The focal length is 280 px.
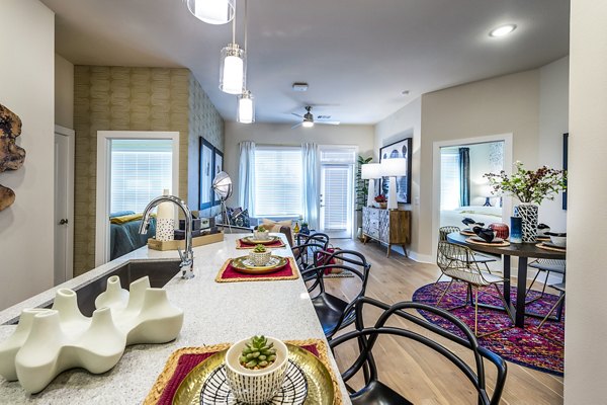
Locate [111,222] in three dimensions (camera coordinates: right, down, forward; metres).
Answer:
(-2.48, 0.26, 3.58)

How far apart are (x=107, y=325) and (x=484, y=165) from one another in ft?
28.0

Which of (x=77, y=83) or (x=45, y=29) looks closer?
(x=45, y=29)

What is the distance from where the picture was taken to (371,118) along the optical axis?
6148mm

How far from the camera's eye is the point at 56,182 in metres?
3.20

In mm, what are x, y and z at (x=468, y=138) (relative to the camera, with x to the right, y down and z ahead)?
(2459, -955, 4117)

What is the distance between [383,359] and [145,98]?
3.78 meters

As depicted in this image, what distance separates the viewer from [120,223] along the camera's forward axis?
3686mm

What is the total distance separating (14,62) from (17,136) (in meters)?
0.55

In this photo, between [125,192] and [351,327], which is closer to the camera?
[351,327]

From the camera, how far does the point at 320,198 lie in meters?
6.68

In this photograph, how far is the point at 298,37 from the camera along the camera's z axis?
2.80 metres

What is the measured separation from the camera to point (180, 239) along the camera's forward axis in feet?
6.12

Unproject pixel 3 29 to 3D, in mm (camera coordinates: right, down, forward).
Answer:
(-2128, -1224, 1965)

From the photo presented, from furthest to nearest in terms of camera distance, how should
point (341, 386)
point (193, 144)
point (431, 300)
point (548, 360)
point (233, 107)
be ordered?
point (233, 107) > point (193, 144) > point (431, 300) > point (548, 360) > point (341, 386)

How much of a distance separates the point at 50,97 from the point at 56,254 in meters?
1.87

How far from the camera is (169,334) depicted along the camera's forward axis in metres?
0.76

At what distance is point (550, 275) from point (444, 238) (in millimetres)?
1782

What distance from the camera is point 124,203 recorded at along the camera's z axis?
5.96m

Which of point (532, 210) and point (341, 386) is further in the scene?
point (532, 210)

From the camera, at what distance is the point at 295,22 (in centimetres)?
254

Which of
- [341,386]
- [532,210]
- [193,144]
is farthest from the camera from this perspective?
[193,144]

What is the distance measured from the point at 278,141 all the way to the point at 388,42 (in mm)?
3971
